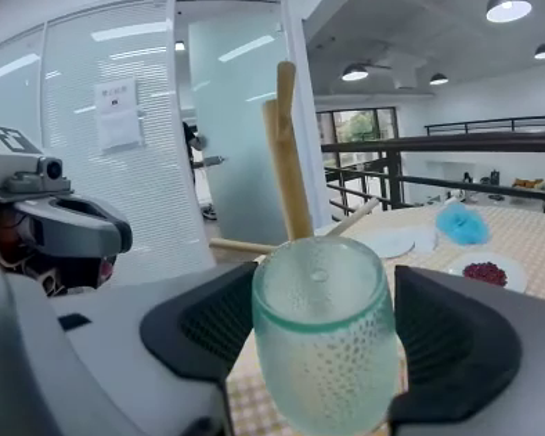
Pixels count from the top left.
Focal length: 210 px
Q: how far away is the spot at (256, 60) from the camera in this shot
Report lengths in m. Leave out the unit.
A: 1.39
Q: Quick check: how far is the spot at (176, 161) from the spot at (309, 190)? Report lengths in m. Leave out the unit.
A: 1.08
Q: How far is the spot at (267, 61) from where the picture was taken? Report lengths in m. Leave out the unit.
A: 1.41
Q: What distance separates the spot at (228, 182) from the camera? Report lengths in m. Leave out the unit.
A: 1.65
Q: What's the extra depth of the spot at (396, 123) beyond the spot at (169, 226)? Report lengths in m. Leave out the unit.
A: 4.05
Q: What's the depth to the spot at (176, 161)? Report lengths in m. Leave out the unit.
A: 1.49
Q: How far is the spot at (309, 190) from me, looking through this camera? Report lengths in m. Leave out the unit.
A: 1.80
